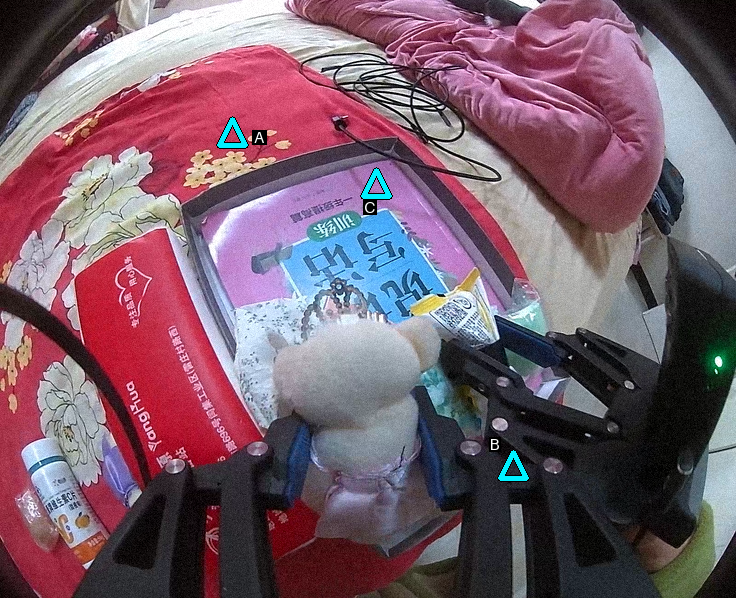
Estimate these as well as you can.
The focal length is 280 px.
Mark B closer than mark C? yes
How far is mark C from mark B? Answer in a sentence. The distance from mark C to mark B is 10.4 in.
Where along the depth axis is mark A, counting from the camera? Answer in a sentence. The depth of mark A is 9.8 in.
